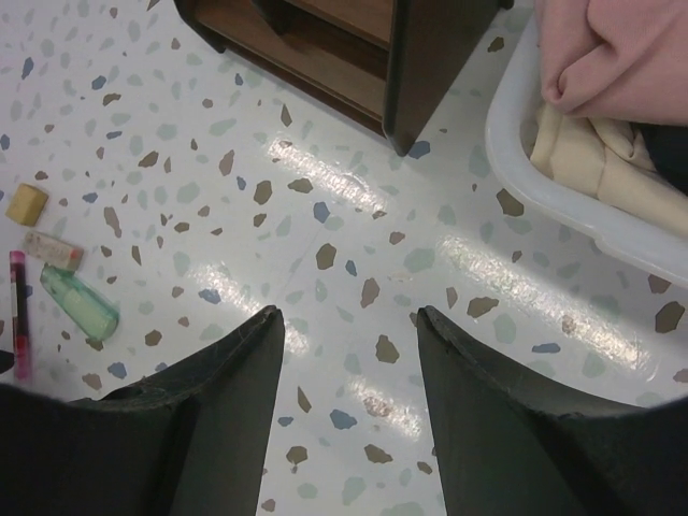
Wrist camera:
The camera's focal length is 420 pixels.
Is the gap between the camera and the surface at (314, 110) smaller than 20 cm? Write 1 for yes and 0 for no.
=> 0
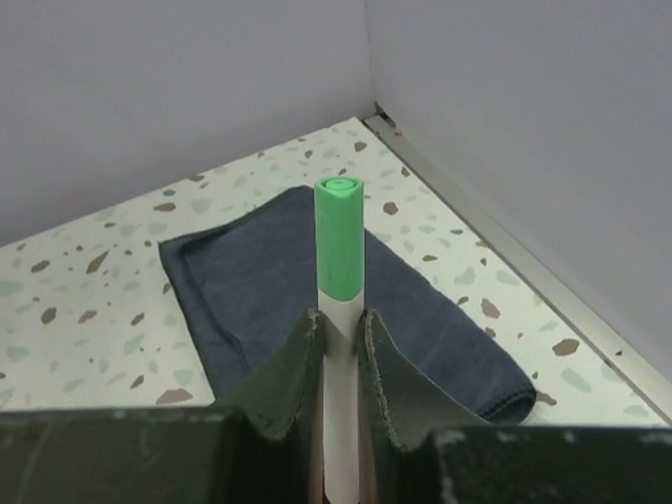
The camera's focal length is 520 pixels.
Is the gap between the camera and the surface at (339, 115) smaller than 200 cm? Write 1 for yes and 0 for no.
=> 1
